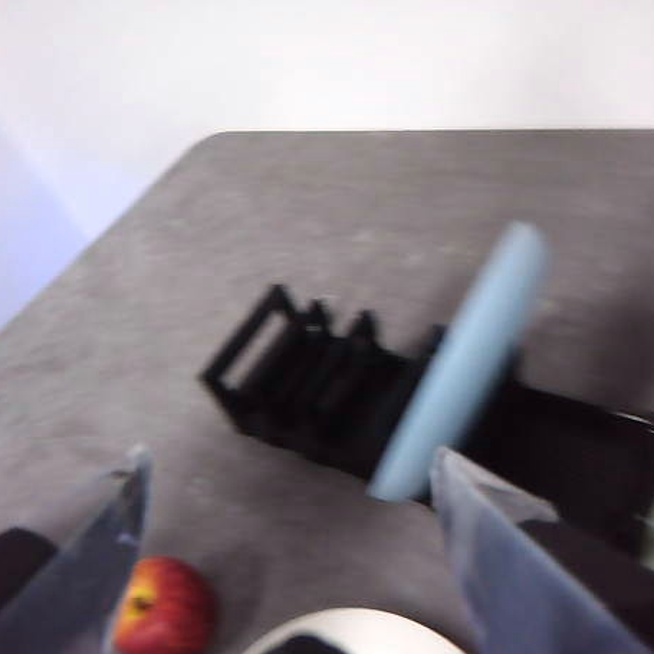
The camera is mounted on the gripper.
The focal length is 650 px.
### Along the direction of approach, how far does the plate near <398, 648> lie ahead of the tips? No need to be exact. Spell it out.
Eighteen centimetres

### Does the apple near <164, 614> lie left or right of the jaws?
Left

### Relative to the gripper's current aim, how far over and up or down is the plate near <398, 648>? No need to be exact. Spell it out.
Six centimetres right; twenty-four centimetres down

